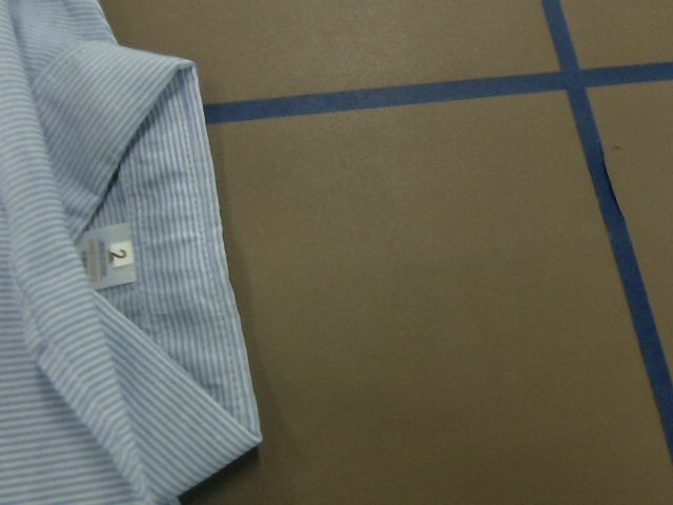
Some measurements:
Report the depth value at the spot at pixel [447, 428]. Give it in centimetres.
approx. 19.2 centimetres

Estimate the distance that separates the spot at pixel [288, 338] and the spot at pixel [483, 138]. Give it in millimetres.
approx. 127 millimetres

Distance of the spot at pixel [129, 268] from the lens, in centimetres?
approx. 19.2 centimetres

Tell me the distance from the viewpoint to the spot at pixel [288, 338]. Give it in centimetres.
approx. 19.6 centimetres

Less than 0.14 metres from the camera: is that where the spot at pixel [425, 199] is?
no

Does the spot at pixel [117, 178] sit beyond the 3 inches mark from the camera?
yes

